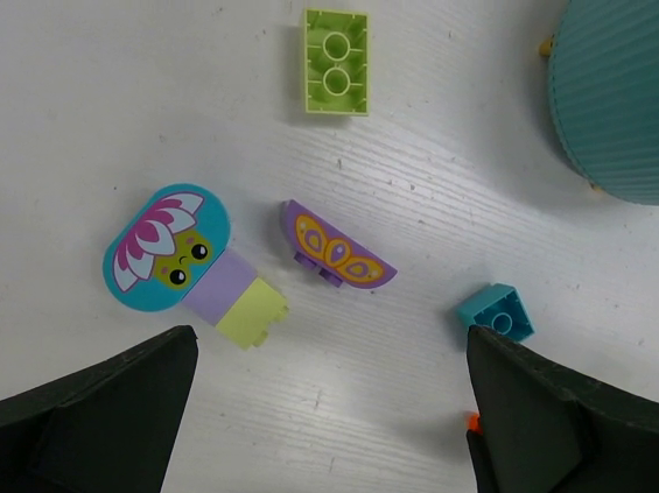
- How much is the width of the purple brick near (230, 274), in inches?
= 0.8
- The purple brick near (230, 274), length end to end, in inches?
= 1.3
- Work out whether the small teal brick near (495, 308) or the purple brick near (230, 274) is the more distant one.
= small teal brick
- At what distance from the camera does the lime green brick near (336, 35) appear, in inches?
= 8.5
